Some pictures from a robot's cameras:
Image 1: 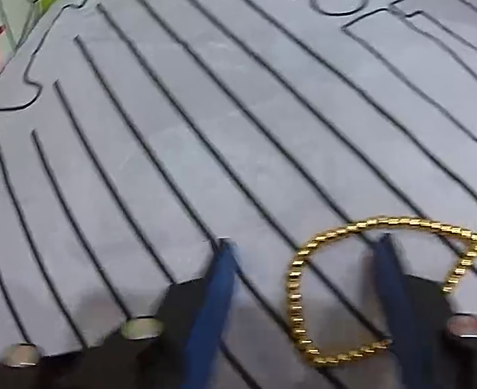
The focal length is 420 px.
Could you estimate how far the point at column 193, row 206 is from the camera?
Approximately 13.8 centimeters.

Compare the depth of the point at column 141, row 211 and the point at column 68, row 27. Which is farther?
The point at column 68, row 27.

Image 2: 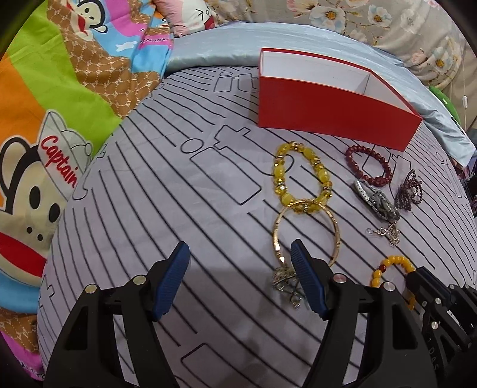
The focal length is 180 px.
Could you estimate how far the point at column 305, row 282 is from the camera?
Approximately 8.4 centimeters.

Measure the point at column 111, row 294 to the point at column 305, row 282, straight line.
Approximately 9.9 centimeters.

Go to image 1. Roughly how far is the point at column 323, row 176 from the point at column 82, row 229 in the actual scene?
Approximately 8.5 centimeters.

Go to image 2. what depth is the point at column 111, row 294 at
Approximately 6.2 centimeters.

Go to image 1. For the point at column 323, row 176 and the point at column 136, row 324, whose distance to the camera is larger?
The point at column 323, row 176.

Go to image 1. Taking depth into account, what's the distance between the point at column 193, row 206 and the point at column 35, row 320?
Approximately 6.9 centimeters.

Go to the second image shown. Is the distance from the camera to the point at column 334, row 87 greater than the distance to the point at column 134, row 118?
No.

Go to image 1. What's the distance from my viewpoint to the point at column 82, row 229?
Approximately 14.0 centimeters.

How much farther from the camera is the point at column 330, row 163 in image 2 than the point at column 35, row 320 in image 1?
4.7 centimeters.

